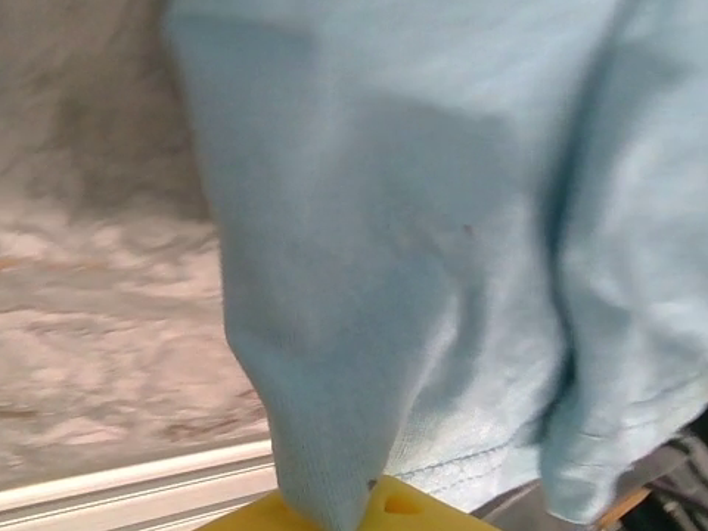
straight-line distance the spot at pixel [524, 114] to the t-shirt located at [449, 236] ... 3 centimetres
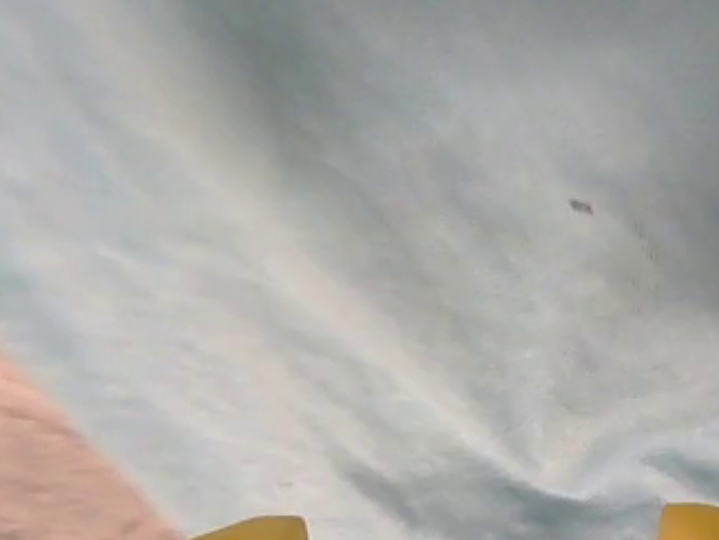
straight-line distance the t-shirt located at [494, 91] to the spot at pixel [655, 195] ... 3 centimetres
